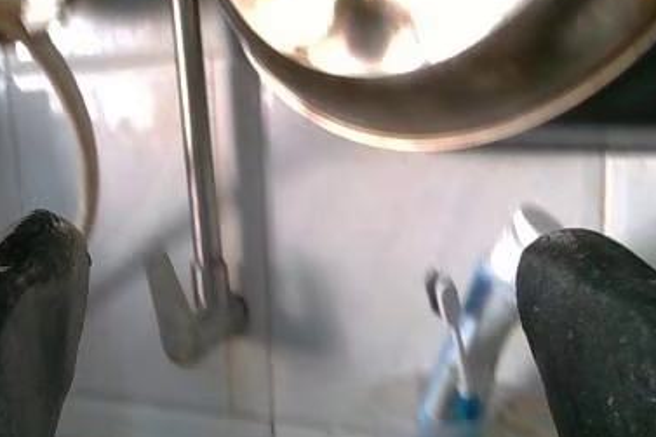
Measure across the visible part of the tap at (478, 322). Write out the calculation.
Physical span ≈ 11.5 cm
Edges: (437, 418), (529, 206)
Span in pixels = sqrt((529 - 437)^2 + (418 - 206)^2) = 231 px
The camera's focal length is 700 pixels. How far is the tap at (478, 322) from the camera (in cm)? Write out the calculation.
Distance = focal length * physical span / span in pixels = 700 * 11.5 / 231 = 34.8 cm
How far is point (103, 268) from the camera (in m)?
0.495
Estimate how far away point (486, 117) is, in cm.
33.5
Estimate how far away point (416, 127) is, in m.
0.352
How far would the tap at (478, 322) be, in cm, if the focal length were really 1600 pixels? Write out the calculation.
Distance = focal length * physical span / span in pixels = 1600 * 11.5 / 231 = 79.7 cm
